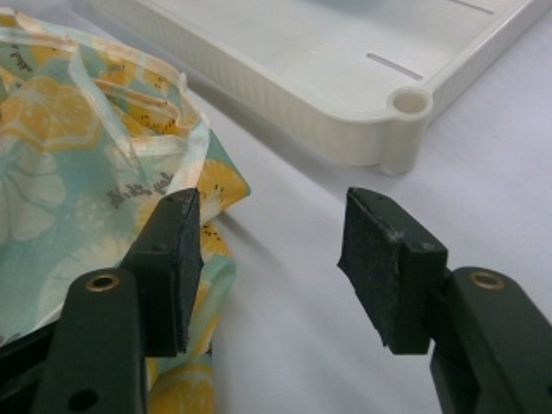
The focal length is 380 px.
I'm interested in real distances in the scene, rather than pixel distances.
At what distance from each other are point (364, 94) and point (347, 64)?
0.026m

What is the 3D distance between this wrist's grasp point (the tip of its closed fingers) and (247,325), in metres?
0.055

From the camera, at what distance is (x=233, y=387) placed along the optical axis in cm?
13.7

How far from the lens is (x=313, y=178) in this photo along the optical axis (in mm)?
180

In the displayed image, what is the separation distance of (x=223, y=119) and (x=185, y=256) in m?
0.145

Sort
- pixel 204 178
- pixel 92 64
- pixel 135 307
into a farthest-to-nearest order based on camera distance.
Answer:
pixel 92 64 → pixel 204 178 → pixel 135 307

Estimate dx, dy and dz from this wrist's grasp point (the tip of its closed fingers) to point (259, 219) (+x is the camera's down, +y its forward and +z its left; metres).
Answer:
(-0.001, 0.060, 0.009)

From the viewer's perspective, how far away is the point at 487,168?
16.9 cm

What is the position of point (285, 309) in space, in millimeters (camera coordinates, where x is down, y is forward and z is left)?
(41, 149, -3)

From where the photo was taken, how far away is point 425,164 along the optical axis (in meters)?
0.175

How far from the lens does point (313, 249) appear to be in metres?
0.161

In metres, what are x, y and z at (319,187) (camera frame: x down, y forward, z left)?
(-0.009, 0.176, -0.020)

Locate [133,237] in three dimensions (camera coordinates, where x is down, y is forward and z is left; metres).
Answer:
(0.009, 0.109, 0.043)

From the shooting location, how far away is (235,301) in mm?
154

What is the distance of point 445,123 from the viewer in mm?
185

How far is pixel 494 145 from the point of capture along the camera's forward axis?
174 mm

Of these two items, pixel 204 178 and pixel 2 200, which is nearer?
pixel 2 200

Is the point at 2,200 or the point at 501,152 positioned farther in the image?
the point at 501,152

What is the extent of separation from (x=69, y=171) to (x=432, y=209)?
5.47 inches

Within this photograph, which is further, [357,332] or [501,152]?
[501,152]

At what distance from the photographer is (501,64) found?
199 millimetres

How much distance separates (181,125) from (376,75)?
0.364 ft

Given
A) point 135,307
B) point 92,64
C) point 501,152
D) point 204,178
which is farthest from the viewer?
point 92,64

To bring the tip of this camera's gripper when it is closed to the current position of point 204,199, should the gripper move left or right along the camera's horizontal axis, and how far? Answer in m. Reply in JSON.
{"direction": "left", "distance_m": 0.025}

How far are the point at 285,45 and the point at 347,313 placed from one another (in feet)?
0.540

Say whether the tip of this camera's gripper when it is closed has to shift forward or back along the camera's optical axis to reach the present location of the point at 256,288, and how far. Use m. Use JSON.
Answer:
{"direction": "forward", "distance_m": 0.043}

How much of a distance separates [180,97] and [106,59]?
0.080 meters
